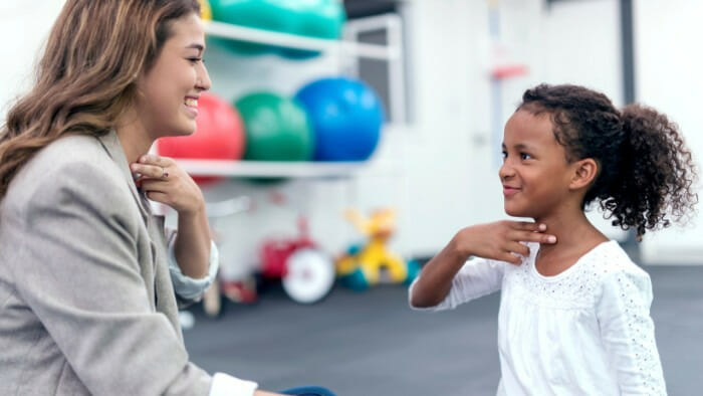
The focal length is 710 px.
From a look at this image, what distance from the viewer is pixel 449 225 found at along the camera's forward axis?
6.04m

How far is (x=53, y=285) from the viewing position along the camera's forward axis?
691mm

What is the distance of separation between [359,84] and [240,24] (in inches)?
33.9

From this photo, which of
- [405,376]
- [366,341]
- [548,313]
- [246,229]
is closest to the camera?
[548,313]

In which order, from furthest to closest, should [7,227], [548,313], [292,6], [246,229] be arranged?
[246,229] → [292,6] → [548,313] → [7,227]

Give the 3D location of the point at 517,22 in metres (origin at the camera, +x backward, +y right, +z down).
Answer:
(-6.68, 1.56, -1.65)

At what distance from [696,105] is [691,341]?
362 cm

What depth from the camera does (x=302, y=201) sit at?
4.82 meters

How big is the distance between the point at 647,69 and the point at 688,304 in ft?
9.78

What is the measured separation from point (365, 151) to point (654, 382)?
3.34 meters

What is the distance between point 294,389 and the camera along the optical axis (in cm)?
97

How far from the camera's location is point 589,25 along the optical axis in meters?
6.53

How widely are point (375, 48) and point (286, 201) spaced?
1147 millimetres

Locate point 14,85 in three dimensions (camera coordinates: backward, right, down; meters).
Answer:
(-3.21, -1.52, -0.51)

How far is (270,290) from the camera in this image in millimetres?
4410

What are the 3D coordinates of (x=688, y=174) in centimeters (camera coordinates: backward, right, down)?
(-112, 53, -4)

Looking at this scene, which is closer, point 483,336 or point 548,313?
point 548,313

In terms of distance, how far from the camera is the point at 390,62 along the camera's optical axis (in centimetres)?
554

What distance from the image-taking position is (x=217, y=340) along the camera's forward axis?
10.4 feet

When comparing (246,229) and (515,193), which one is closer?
(515,193)

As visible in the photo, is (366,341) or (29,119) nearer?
(29,119)

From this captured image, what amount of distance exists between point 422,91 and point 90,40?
5.04 m

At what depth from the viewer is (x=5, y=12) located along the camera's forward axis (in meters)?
3.51
